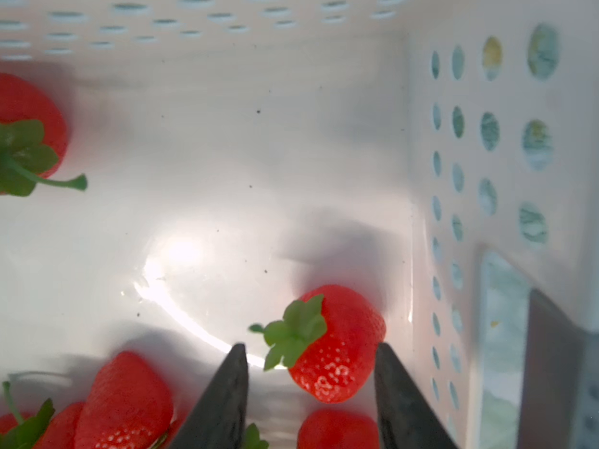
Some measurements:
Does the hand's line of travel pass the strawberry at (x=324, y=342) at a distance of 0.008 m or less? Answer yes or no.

No

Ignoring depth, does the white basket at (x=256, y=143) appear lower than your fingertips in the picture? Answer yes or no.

No

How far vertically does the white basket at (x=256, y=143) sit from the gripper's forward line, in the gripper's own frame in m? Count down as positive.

-0.042

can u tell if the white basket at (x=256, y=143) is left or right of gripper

left

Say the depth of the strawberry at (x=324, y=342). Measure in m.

0.119

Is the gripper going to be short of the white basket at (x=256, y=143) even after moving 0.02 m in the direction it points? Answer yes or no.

Yes

